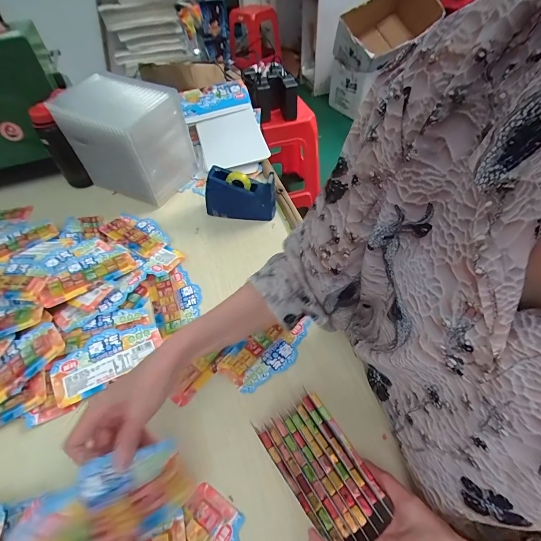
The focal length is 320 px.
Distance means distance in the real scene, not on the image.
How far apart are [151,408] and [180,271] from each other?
278 millimetres

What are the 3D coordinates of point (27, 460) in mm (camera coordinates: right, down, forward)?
(-297, 232, 385)

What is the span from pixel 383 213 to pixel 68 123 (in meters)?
0.62

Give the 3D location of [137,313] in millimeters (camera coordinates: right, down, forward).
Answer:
(-210, 68, 496)

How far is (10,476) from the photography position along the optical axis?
377 mm

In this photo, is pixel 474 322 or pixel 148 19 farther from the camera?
pixel 148 19

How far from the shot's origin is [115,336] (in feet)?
1.51

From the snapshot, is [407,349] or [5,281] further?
[5,281]

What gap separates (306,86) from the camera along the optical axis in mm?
2222

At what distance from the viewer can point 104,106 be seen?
0.64 meters

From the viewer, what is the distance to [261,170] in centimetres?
72.6

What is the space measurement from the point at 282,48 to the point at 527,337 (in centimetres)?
271.1

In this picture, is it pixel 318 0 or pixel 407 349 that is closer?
pixel 407 349

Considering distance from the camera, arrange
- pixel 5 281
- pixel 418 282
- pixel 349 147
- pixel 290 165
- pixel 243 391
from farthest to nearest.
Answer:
pixel 290 165 > pixel 5 281 > pixel 243 391 > pixel 349 147 > pixel 418 282

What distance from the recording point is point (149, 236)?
1.957 feet

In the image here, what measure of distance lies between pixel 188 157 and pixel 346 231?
0.52 m

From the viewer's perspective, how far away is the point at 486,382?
0.21 m

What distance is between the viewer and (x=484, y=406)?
0.721 ft

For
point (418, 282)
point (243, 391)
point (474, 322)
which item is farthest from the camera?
point (243, 391)

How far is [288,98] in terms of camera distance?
3.805 ft

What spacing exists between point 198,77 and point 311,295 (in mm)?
943

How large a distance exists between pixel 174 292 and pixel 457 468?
43.4 centimetres

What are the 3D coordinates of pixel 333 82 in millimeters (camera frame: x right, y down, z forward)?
(412, -1221, 2044)
